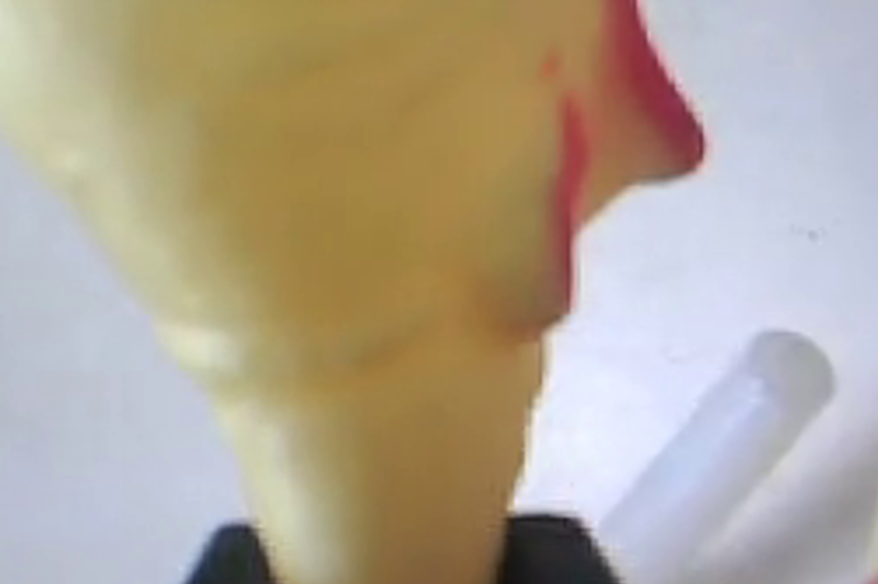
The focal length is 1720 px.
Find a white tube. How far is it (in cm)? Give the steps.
Position in the image: (771, 396)
Opposite edges: (679, 433), (751, 493)
Span in pixels = √((751 - 679)² + (493 - 433)²) = 94 px
True span ≈ 1.4 cm
Distance from the camera = focal length × true span / span in pixels = 1720 × 1.4 / 94 = 25.6 cm
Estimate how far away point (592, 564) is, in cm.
10.7
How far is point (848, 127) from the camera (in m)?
0.243
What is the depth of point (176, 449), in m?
0.392
